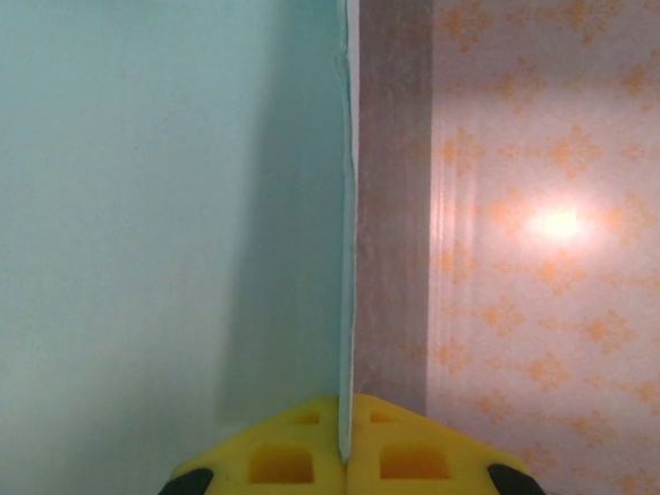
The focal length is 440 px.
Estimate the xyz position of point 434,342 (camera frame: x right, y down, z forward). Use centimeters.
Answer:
(15.0, 13.6, 62.9)

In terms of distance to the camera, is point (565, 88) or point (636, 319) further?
point (636, 319)

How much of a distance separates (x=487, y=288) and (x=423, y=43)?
0.31 m

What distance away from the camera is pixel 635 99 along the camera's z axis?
17.36 inches

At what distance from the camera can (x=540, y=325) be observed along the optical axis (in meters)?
0.56

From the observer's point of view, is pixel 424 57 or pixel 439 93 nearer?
pixel 424 57

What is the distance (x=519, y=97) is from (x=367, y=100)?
0.23 m

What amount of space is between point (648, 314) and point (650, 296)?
0.02 meters

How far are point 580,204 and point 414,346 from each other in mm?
259

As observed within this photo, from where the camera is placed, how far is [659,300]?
1.598ft

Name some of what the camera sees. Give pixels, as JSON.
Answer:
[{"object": "paper box", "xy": [149, 207]}]

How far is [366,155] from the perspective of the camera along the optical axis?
0.36 meters

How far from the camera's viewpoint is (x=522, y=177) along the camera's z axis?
51.1 cm

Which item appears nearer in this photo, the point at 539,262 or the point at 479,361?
the point at 539,262

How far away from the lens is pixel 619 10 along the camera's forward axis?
1.394 ft

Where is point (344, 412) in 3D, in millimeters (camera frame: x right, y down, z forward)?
(2, 29, 76)

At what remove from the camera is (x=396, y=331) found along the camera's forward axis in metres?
0.48

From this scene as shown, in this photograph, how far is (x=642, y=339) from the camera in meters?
0.51
